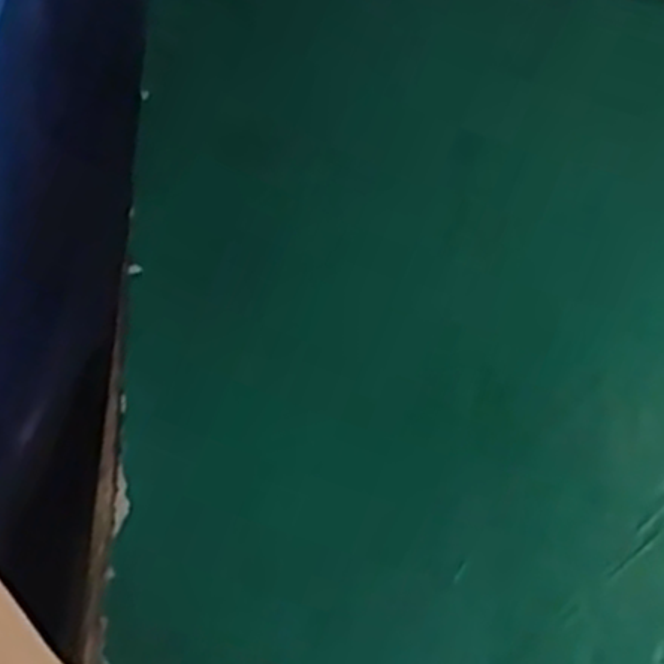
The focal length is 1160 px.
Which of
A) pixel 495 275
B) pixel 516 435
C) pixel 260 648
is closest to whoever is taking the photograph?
pixel 260 648

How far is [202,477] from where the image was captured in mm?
603

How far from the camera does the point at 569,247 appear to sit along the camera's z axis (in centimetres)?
68.7

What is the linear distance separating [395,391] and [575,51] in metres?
0.31

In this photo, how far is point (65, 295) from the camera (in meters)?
0.78

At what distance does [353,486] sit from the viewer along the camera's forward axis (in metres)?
0.59

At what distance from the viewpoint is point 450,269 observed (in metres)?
0.67

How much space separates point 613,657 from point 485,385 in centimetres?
16.0

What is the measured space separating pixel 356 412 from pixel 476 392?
0.06 metres

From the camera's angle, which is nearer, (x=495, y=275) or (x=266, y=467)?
(x=266, y=467)

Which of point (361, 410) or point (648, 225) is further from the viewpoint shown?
point (648, 225)

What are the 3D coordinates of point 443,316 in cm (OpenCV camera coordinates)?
(6.3, -0.8, 64.7)

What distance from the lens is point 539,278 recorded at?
2.205 ft

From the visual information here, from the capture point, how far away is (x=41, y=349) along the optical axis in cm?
79.3

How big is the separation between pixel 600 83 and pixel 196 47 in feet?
0.87

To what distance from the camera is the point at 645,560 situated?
55.3 centimetres

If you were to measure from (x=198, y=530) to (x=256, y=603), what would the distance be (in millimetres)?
51

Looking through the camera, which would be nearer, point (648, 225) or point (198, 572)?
point (198, 572)

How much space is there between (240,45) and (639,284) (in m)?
0.31

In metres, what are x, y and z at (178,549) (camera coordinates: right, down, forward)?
(-0.074, 0.107, 0.574)

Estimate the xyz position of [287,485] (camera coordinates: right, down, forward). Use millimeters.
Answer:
(-22, 79, 597)

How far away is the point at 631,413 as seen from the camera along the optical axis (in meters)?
0.60

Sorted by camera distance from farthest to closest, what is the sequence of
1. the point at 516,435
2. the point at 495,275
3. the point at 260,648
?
the point at 495,275, the point at 516,435, the point at 260,648
